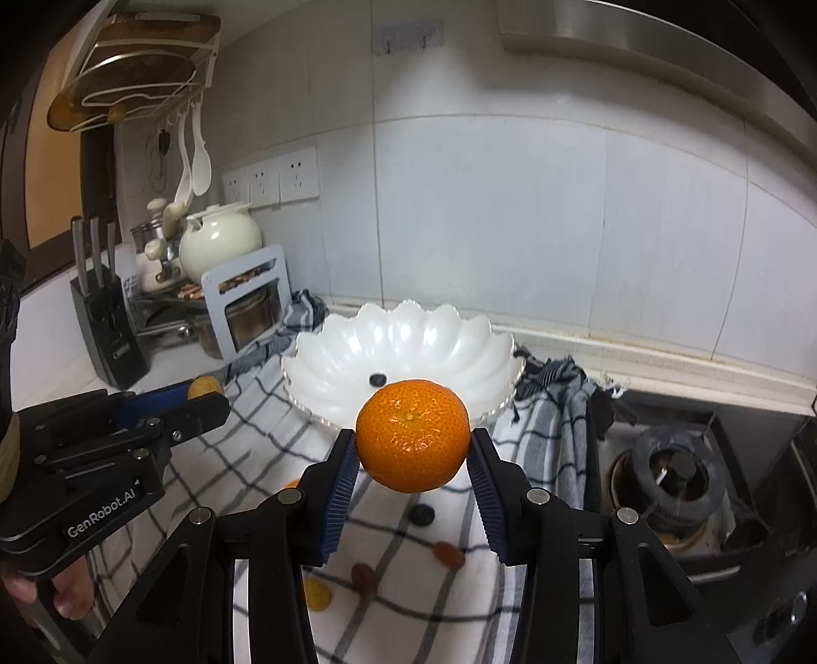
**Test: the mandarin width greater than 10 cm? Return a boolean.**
False

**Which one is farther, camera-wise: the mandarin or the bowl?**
The bowl.

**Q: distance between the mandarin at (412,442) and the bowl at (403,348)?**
37.5 cm.

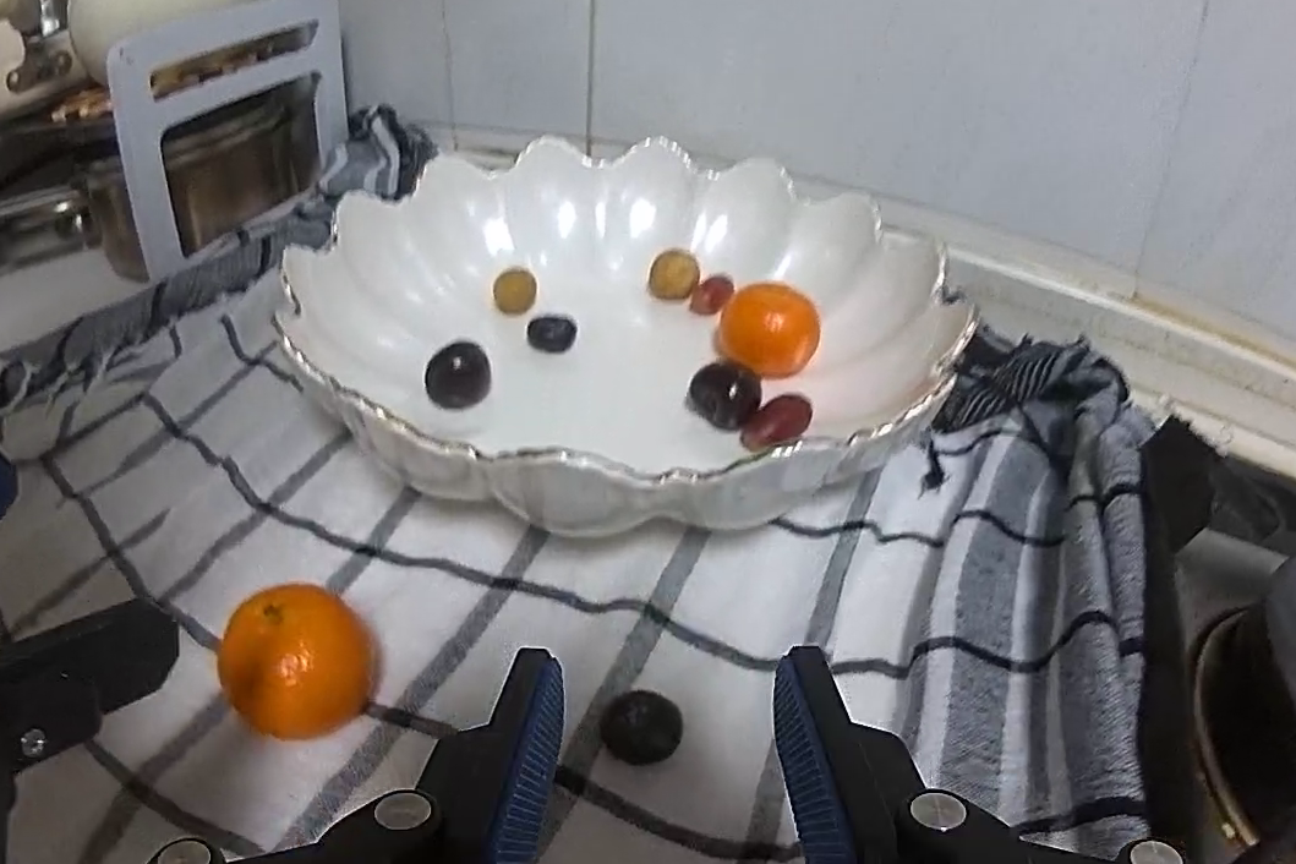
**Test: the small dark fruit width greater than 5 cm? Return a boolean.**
False

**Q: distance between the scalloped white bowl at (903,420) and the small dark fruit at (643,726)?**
12.0 cm.

